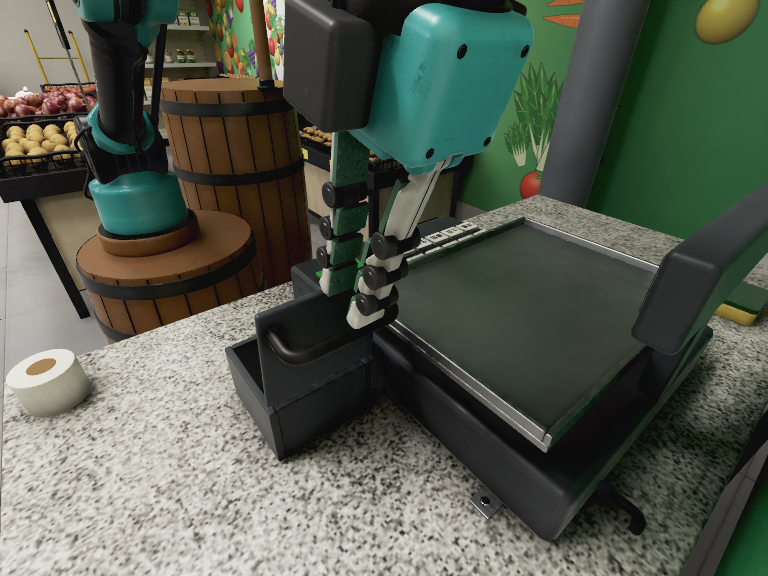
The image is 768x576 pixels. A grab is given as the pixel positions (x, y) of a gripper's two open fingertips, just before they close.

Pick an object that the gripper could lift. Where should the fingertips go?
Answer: [[8, 408], [94, 366]]

